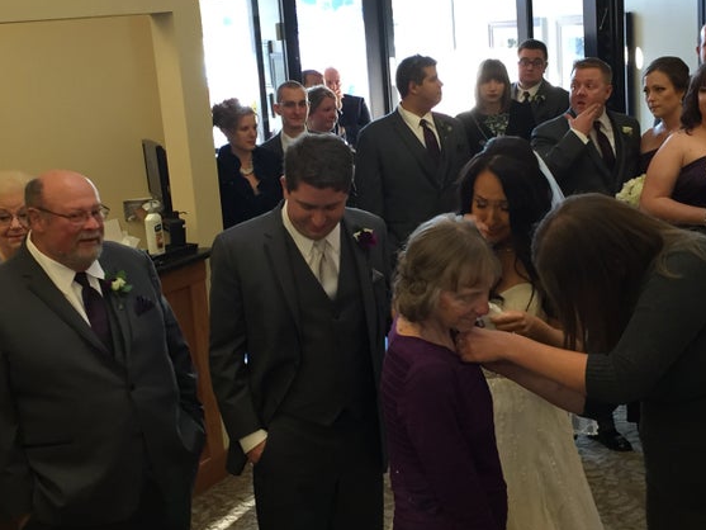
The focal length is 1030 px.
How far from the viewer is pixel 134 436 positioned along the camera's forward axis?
285cm

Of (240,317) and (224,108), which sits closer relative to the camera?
(240,317)

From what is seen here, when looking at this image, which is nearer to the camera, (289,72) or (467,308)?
(467,308)

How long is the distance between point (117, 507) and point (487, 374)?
1.11 meters

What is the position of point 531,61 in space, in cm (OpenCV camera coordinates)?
(109, -124, 628)

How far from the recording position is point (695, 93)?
4.45m

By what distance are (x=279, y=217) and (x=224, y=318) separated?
0.33 meters

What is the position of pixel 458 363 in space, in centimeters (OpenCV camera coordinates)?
(22, 21, 215)

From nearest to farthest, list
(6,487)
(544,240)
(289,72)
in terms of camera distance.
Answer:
(544,240), (6,487), (289,72)

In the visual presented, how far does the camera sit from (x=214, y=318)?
2.91 meters

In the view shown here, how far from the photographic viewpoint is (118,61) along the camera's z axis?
588 centimetres

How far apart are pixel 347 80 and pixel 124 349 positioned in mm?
8745

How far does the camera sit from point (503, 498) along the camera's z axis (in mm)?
2281

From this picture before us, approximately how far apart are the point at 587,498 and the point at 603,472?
1.66 m

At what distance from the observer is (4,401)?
2696 mm

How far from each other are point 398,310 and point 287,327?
2.31ft

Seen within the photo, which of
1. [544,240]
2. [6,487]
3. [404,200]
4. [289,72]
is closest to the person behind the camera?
[544,240]

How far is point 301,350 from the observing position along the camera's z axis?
286cm

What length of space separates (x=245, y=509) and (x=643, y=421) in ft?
8.79

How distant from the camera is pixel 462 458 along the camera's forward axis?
210cm

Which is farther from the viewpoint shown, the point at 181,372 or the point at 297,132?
the point at 297,132

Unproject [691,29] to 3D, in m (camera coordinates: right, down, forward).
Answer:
(2.87, -1.99, 8.77)

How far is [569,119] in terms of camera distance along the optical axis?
5128mm
